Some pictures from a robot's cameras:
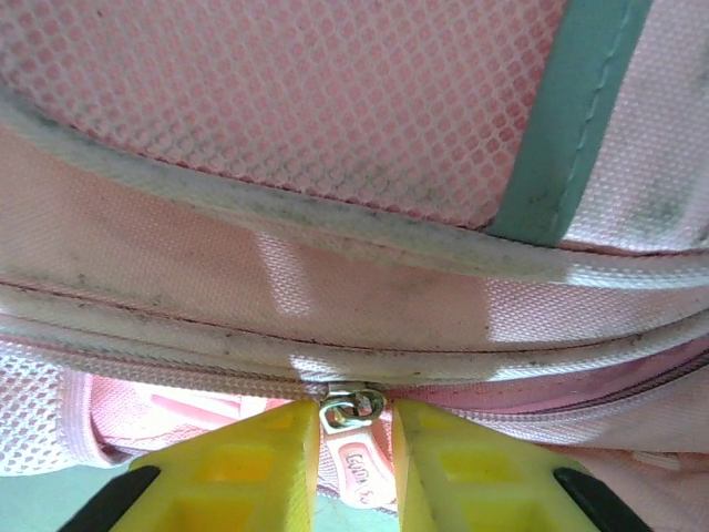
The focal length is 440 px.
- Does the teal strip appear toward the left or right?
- right
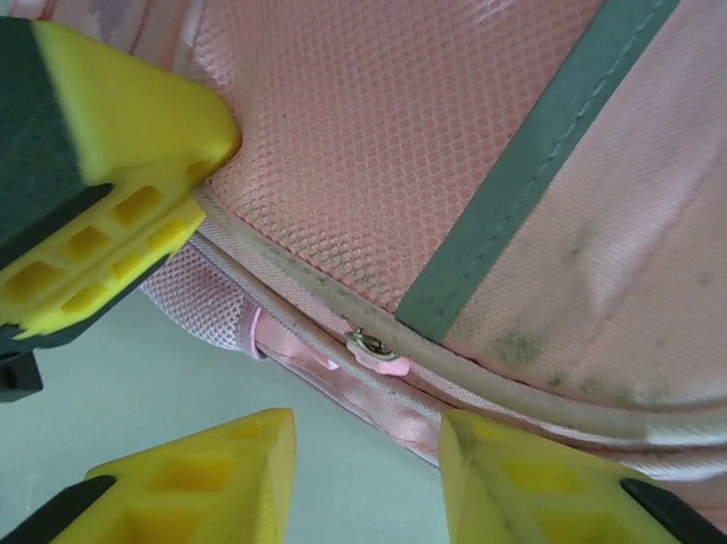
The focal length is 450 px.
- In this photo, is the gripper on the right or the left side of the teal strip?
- left
